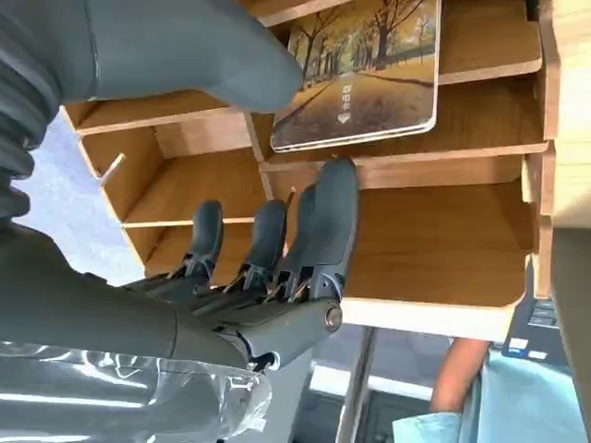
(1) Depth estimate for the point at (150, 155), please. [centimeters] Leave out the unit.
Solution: 24.6
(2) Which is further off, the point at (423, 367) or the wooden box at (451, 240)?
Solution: point at (423, 367)
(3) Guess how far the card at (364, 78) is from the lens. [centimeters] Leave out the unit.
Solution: 13.0
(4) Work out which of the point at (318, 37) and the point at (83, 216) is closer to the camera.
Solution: point at (318, 37)
